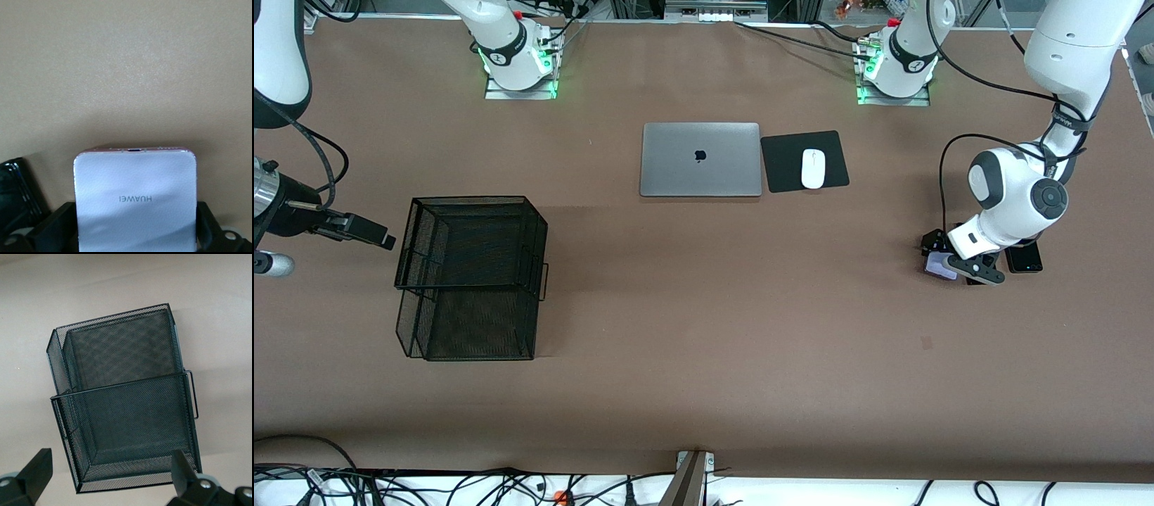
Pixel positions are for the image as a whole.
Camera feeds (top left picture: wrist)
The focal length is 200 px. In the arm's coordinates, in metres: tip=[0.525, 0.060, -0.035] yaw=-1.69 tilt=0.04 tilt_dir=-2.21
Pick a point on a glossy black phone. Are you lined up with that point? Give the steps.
Glossy black phone: at (4, 194)
Where the gripper would land: (134, 205)
Gap right in the picture ≈ -0.080 m
Gap up in the picture ≈ 0.026 m
Picture right, in the arm's axes = (cos(yaw), sin(yaw)) = (cos(-1.69), sin(-1.69)) = (-0.119, -0.993)
Picture up, in the arm's axes = (-sin(yaw), cos(yaw)) = (0.993, -0.119)
Move = gap right × picture right + gap up × picture up = -0.080 × (-0.119, -0.993) + 0.026 × (0.993, -0.119) = (0.035, 0.076) m
New position = tip + move = (0.525, 0.060) + (0.035, 0.076) = (0.560, 0.136) m
Length of the move = √(0.035² + 0.076²) = 0.084 m
Lined up (within 0.02 m)? 0.084 ≥ 0.02, so no
